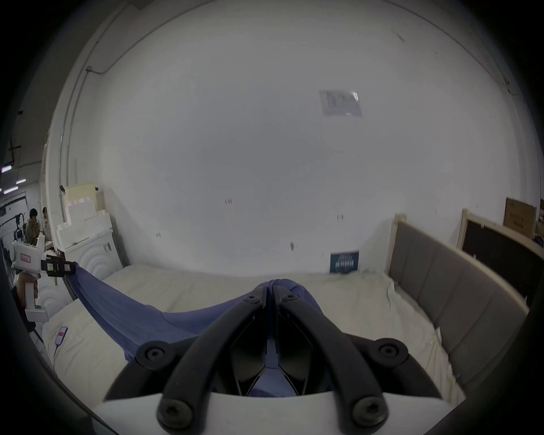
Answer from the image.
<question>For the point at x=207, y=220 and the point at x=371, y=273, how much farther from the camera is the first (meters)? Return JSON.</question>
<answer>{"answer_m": 0.161}</answer>
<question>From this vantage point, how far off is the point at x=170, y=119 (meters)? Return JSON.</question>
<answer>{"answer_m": 0.800}</answer>
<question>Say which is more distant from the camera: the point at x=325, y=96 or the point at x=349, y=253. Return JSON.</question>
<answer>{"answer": "point at x=349, y=253"}</answer>
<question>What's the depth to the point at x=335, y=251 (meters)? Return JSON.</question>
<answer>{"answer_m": 0.856}</answer>
